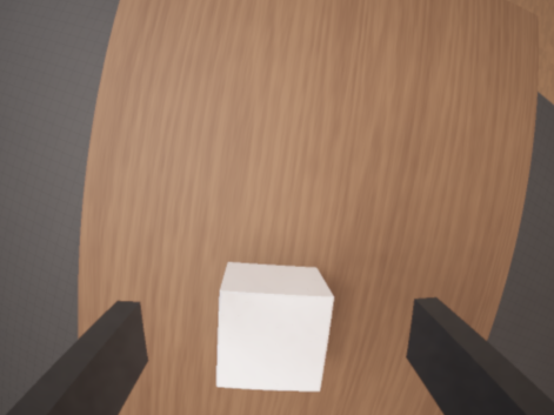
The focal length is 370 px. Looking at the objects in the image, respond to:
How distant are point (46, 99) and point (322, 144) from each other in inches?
7.73

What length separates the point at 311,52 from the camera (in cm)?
22.6

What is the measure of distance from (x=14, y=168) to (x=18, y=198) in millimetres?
22

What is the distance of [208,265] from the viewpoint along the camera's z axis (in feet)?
0.78

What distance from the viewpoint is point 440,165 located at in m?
0.24

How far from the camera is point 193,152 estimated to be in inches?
9.01

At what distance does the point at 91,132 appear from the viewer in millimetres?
225

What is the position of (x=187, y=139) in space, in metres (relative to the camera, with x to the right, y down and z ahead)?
(-0.057, -0.044, 0.228)

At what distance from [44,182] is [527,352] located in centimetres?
42.4

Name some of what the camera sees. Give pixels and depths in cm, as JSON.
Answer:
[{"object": "block", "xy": [273, 327], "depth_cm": 18.4}]

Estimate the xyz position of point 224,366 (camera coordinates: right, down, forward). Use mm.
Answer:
(-28, 85, 185)

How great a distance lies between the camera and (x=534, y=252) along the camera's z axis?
0.832ft

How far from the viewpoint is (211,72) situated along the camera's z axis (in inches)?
8.81

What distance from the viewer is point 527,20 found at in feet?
0.76
